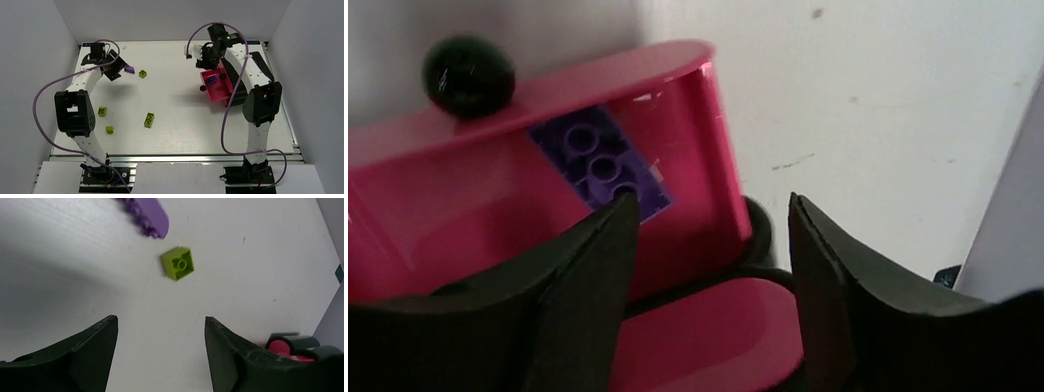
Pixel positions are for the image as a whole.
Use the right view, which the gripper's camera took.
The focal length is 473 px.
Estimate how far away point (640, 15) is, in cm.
25.7
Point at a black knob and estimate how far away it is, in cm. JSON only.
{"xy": [470, 75], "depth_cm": 16.2}
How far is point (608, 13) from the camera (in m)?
0.251
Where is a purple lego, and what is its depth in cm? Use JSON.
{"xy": [601, 163], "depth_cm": 19.8}
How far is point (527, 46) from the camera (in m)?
0.246
